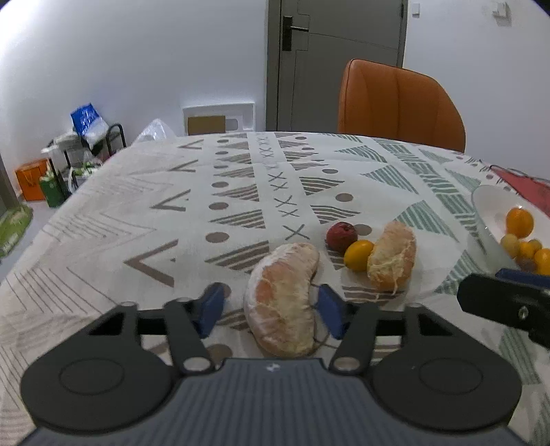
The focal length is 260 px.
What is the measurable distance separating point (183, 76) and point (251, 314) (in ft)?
5.355

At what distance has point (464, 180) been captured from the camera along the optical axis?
0.320 metres

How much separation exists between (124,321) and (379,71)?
2.614 ft

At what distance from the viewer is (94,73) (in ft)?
3.824

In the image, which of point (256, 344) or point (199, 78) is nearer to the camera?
point (256, 344)

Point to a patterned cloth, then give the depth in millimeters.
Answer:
(172, 220), 221 millimeters

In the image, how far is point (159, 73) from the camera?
1.274 m

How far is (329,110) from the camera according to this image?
1.511m

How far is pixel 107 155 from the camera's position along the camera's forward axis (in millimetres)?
1426

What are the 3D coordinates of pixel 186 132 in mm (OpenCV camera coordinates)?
(-551, -620, 1494)

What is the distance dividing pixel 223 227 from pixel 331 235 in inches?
3.52

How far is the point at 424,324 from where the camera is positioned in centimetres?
7.8

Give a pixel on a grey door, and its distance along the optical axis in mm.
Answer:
(337, 51), 1265 mm

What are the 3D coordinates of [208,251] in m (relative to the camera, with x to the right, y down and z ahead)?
(-0.048, 0.017, 0.189)

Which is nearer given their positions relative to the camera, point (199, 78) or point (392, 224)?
point (392, 224)

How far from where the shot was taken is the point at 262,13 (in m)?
1.098

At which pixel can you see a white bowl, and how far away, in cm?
(488, 206), 22.6 cm

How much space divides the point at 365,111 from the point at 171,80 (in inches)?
51.28

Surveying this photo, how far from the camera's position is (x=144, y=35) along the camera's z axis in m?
1.086

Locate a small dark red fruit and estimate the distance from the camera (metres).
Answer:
(341, 233), 0.193 metres

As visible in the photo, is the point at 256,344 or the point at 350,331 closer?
the point at 350,331

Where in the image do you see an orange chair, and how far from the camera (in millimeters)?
[399,103], 636 millimeters

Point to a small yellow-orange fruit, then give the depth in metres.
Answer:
[358, 256], 0.175 metres
